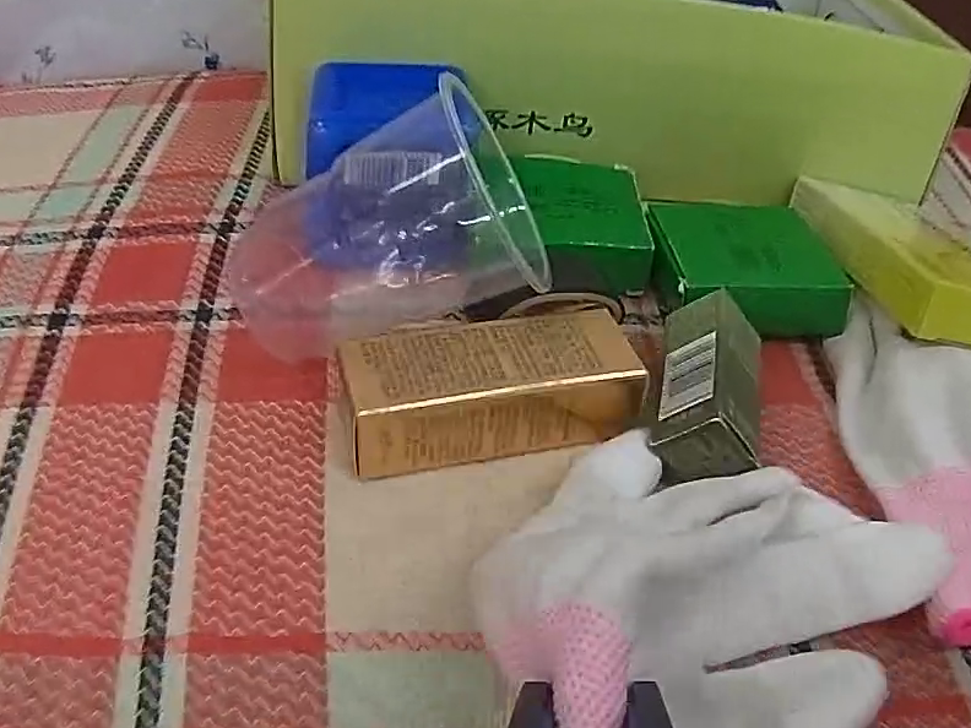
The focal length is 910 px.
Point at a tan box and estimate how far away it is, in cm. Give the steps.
Position in the image: (435, 396)
Edges: (346, 410), (641, 362)
Apparent size = sqrt((641 - 346)^2 + (410 - 362)^2) = 299 px
Actual size: about 8.2 cm
Distance from the camera = focal length * actual size / apparent size = 910 * 8.2 / 299 = 25.0 cm
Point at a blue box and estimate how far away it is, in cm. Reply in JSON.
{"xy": [354, 97], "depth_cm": 27.1}
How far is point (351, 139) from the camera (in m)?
0.261
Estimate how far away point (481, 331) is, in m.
0.250
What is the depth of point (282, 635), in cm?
20.1
